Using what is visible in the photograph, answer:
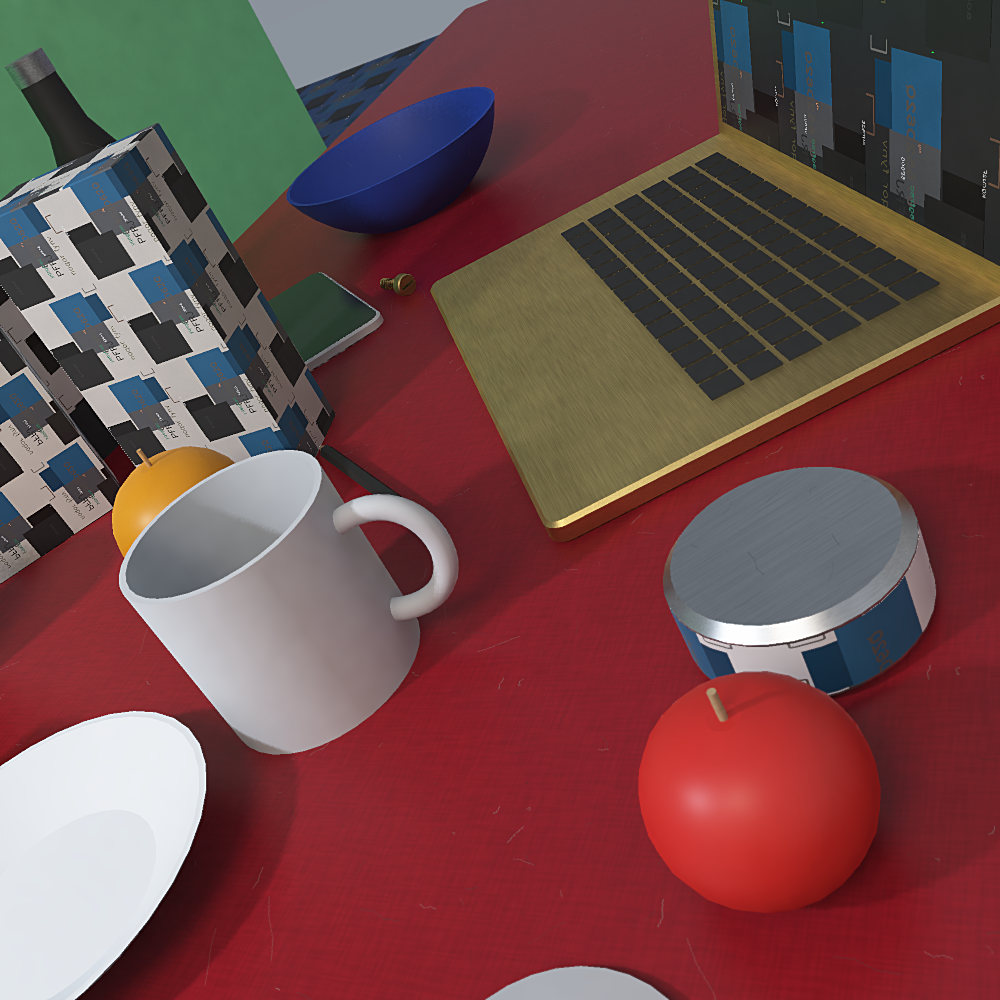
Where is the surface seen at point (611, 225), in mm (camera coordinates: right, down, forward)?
(68, -168, 707)

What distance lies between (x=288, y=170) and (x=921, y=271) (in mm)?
1309

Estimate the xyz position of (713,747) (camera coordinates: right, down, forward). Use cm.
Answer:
(5.4, 6.3, 29.3)

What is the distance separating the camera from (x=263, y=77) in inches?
64.72

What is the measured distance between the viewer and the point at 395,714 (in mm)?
451

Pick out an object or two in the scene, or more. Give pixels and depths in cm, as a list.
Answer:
- bowl (394, 155): 99.4 cm
- can (803, 579): 36.1 cm

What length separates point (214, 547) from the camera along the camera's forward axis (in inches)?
19.49

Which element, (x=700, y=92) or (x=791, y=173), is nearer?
(x=791, y=173)

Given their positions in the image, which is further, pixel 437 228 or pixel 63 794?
pixel 437 228

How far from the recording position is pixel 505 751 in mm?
409

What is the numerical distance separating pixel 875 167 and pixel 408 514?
0.989 ft

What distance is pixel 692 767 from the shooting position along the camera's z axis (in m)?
0.29

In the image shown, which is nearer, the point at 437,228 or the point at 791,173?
the point at 791,173

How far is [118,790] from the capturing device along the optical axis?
0.48m

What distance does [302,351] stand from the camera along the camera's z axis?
0.78 m

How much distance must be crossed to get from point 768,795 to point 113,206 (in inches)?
17.08

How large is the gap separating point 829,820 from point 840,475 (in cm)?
14.4

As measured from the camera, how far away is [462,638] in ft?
1.54
